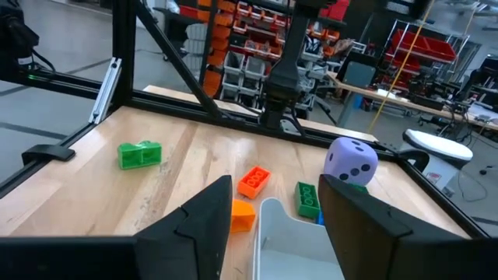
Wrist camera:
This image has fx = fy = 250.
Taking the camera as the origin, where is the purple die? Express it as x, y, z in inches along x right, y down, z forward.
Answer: (7.7, 1.5, 18.9)
